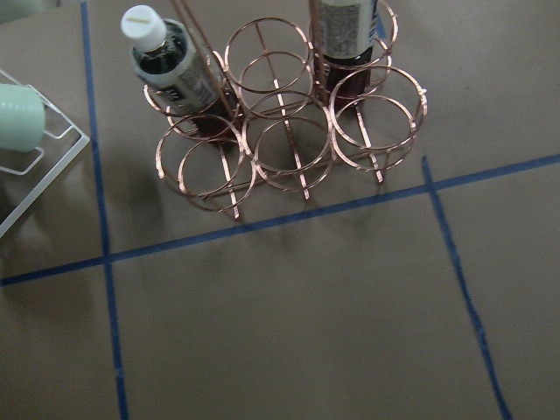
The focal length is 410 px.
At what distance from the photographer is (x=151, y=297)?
484mm

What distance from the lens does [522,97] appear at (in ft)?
1.553

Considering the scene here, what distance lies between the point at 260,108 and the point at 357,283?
0.248 m

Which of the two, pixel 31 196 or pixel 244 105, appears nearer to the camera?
pixel 244 105

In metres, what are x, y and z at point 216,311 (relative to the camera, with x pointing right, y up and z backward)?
(-0.074, -0.114, -0.469)

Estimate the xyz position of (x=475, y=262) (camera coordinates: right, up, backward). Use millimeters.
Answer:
(211, -55, -440)

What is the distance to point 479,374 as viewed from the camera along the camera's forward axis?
0.414m

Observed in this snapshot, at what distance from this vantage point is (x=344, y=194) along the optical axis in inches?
18.84

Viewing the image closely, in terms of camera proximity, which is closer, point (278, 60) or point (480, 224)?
point (480, 224)

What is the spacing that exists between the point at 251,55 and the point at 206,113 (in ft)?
0.538

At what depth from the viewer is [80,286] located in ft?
1.642

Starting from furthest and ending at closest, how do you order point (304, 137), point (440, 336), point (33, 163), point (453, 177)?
point (33, 163), point (304, 137), point (453, 177), point (440, 336)

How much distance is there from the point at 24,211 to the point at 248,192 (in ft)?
0.998

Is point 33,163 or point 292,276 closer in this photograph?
point 292,276

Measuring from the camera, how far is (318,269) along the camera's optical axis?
1.519 ft

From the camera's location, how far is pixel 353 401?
42.6 cm

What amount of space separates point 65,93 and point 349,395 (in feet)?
1.770

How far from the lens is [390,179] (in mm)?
474

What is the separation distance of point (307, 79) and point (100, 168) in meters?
0.294

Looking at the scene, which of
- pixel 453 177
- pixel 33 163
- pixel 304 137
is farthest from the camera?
pixel 33 163

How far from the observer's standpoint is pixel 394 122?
49.0 cm

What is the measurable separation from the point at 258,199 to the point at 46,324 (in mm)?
301

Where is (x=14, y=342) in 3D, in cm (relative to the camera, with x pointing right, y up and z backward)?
(-32.6, -16.0, -49.7)
